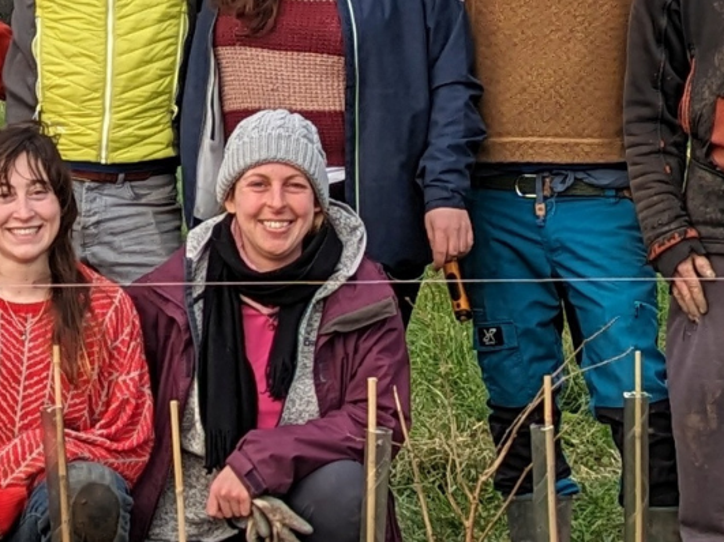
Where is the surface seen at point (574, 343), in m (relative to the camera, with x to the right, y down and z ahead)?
(0.51, 0.17, 5.17)

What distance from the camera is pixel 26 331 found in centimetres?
449

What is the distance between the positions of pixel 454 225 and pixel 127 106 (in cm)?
82

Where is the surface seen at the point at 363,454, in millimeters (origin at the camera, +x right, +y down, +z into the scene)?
(2, 382, 4502)

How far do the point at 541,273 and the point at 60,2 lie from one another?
129cm

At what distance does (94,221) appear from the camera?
5.06 metres

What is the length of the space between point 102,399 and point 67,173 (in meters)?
0.50

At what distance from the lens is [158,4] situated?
197 inches

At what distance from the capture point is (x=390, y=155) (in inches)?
191

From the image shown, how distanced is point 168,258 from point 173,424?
31.4 inches

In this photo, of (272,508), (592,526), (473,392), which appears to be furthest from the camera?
(473,392)

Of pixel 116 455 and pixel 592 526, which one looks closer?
pixel 116 455

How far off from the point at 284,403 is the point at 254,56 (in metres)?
0.83

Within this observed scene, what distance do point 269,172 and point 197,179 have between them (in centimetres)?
42

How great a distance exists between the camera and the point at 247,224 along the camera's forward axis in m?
4.47

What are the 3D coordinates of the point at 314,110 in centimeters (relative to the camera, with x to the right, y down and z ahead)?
(-11, -36, 489)

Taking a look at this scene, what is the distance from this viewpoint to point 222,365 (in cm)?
454

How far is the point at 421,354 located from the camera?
25.5 ft

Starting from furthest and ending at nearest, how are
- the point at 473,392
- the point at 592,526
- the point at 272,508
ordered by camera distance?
1. the point at 473,392
2. the point at 592,526
3. the point at 272,508

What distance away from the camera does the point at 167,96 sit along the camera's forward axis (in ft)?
16.5

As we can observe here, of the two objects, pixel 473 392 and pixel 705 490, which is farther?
pixel 473 392

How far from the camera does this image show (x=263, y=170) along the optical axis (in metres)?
4.45
